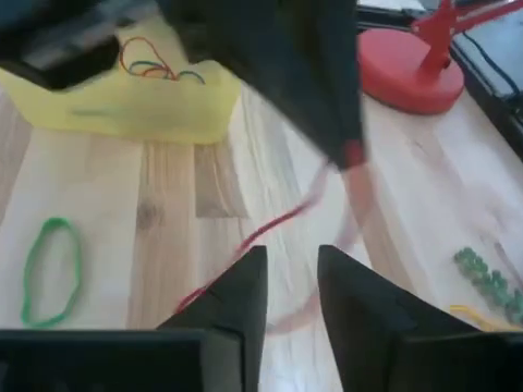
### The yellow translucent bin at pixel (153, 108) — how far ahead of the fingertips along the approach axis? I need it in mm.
198

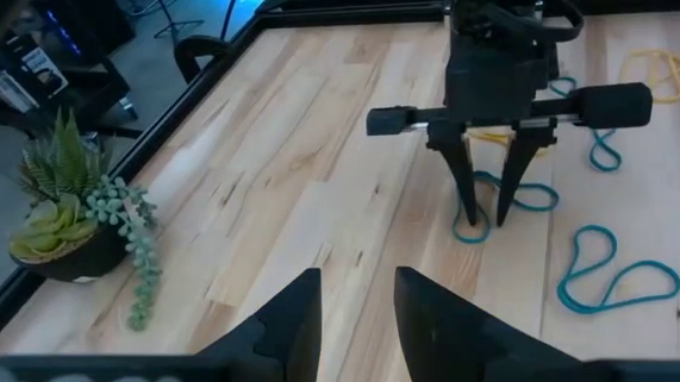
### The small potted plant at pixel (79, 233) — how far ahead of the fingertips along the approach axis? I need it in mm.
205

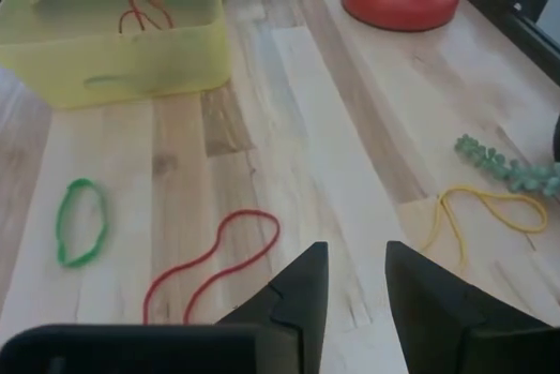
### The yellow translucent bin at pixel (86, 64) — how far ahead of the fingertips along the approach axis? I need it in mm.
209

